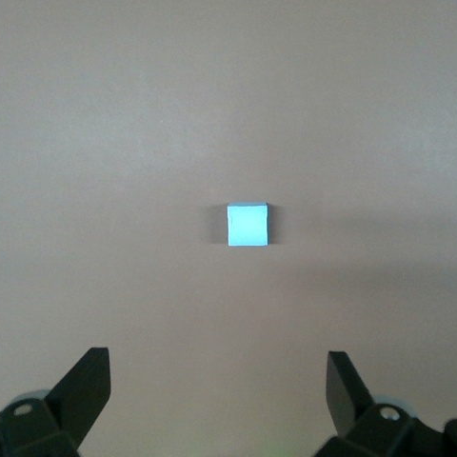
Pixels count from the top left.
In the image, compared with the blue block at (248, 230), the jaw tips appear lower.
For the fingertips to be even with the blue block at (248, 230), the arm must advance 40.0 cm.
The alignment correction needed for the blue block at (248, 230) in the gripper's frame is 2.0 cm right and 3.0 cm up.
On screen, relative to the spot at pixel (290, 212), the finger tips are lower.
